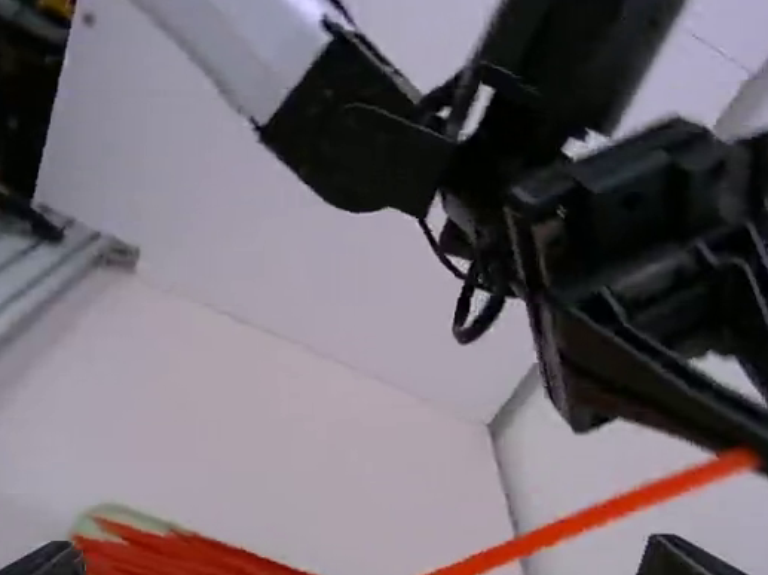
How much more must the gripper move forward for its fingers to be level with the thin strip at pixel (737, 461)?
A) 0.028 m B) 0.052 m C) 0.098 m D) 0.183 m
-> B)
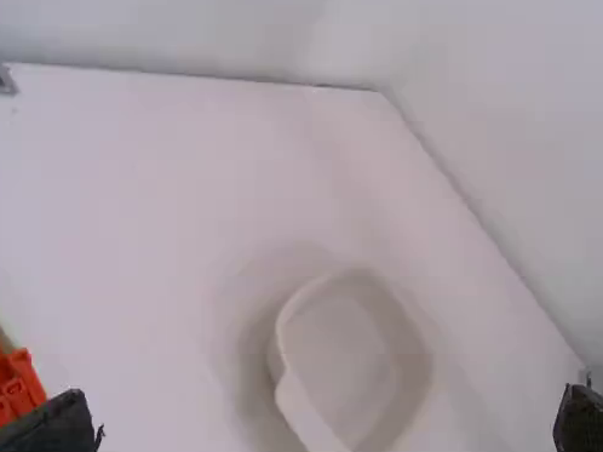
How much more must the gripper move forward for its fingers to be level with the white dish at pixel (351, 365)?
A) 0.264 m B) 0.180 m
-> A)
